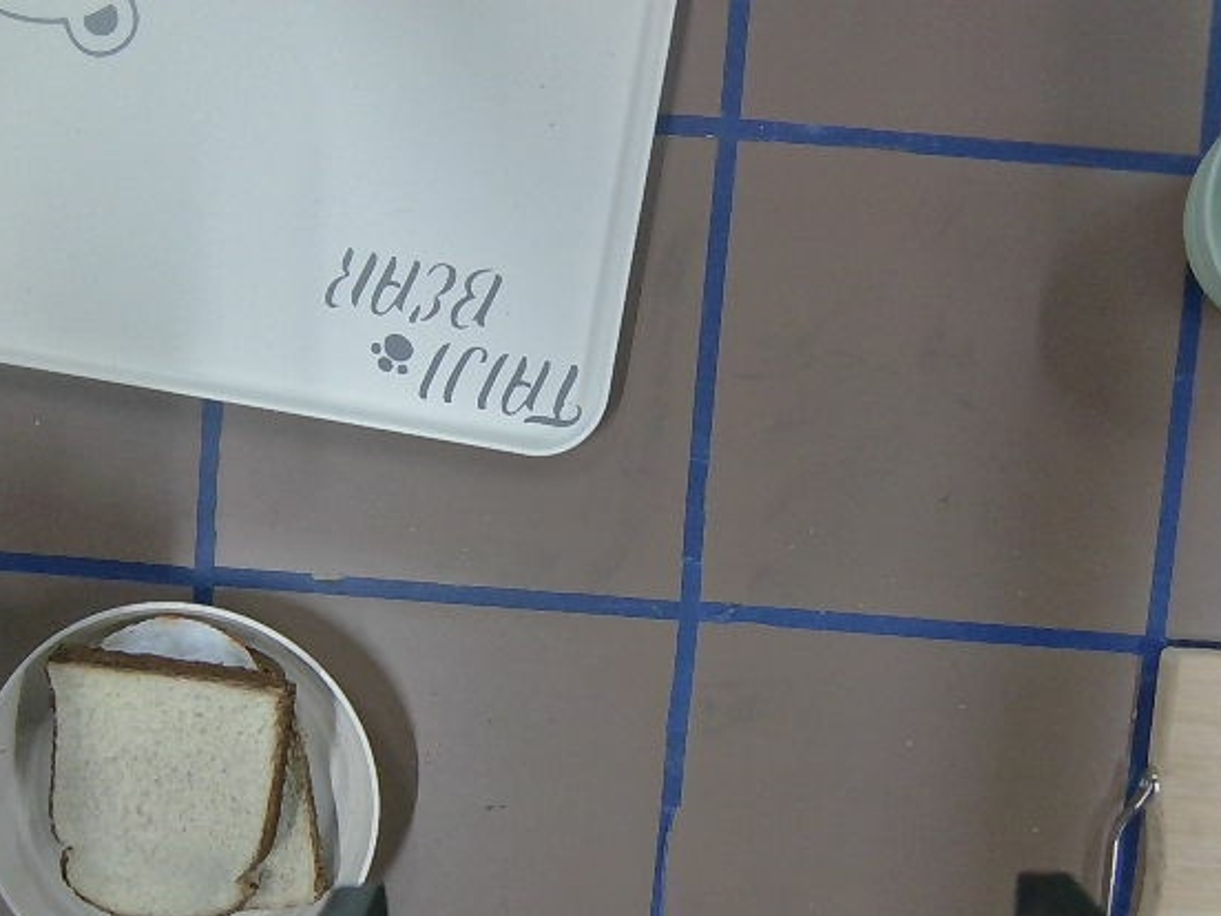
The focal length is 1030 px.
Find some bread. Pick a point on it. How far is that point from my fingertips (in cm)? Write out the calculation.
Where the fingertips would meet: at (695, 901), depth ~ 16.0 cm
Bread: at (169, 746), depth ~ 48.1 cm
Ahead = object depth - fingertip depth = 48.1 - 16.0 = 32.1 cm
Right of the fingertips ~ -22.2 cm
Down from the fingertips ~ 4.3 cm
Distance = sqrt(ahead**2 + right**2 + down**2) = sqrt(32.1**2 + (-22.2)**2 + 4.3**2) = 39.3 cm
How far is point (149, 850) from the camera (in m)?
0.500
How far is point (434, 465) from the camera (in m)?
0.515
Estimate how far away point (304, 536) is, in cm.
51.9
